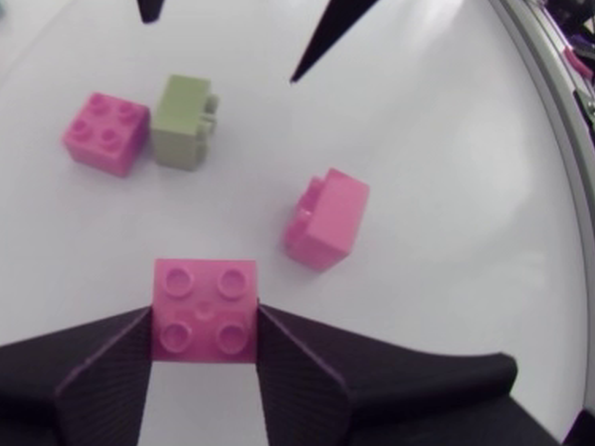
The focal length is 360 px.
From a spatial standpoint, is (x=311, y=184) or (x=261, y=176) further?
(x=261, y=176)

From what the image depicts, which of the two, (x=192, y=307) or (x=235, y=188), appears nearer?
(x=192, y=307)

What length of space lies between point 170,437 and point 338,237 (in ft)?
0.34

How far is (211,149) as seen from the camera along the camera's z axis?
0.552ft

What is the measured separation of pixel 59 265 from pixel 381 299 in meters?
0.15

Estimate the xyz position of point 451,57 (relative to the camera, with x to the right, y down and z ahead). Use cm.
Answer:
(13.3, -12.9, 25.4)

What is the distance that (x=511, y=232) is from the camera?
203 mm

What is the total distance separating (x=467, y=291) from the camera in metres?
0.18

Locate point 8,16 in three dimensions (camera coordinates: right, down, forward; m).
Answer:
(-0.204, -0.161, 0.171)

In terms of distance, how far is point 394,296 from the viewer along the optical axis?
0.17m

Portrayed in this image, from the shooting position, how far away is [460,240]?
188mm

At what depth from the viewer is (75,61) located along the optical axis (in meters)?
0.17

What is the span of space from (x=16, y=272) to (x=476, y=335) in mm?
230

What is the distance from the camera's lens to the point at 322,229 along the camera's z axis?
0.13m

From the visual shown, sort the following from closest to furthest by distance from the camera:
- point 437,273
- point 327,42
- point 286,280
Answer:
point 327,42 < point 286,280 < point 437,273

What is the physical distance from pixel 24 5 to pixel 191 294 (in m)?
0.27

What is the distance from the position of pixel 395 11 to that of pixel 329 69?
0.12 metres

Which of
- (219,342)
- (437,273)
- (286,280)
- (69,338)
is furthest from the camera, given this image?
(437,273)

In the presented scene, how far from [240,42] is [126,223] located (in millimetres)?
133

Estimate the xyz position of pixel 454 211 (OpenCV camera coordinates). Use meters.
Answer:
(0.092, -0.006, 0.194)

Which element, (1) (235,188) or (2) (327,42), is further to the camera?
(1) (235,188)

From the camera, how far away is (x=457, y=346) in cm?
16.6

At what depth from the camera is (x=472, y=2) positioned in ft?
1.05
